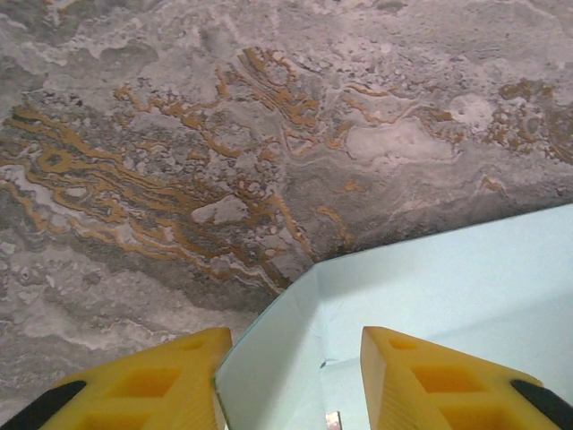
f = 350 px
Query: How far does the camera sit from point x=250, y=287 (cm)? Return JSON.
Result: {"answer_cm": 11.3}
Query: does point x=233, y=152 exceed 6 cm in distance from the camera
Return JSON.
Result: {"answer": true}
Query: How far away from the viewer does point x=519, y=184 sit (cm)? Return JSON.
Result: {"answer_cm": 13.0}
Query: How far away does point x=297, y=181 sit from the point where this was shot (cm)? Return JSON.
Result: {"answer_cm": 11.3}
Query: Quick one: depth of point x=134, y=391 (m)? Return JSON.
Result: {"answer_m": 0.070}
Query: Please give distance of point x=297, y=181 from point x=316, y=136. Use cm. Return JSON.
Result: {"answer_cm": 1.6}
